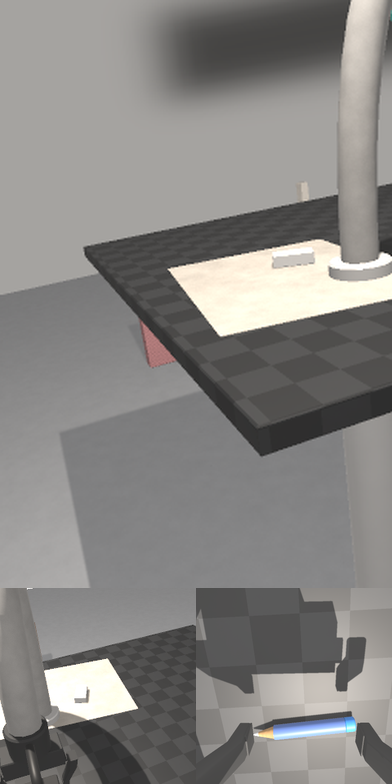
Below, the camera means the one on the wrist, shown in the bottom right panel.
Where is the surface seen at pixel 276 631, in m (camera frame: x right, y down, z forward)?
(-0.016, -0.053, 0.179)

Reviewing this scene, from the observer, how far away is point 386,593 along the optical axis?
6.44 inches

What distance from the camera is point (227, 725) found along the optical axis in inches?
8.70

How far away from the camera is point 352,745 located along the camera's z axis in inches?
8.97

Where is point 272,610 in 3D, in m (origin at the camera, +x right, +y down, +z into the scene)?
(-0.019, -0.071, 0.172)

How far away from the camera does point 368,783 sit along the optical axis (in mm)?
251

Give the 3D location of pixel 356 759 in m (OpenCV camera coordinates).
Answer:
(0.079, 0.092, 0.236)

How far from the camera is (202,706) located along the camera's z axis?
0.696 feet

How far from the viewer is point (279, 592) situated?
16.6cm

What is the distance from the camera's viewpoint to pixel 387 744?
0.741ft

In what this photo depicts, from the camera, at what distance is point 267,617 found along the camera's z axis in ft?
0.574

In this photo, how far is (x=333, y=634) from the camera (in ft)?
0.587
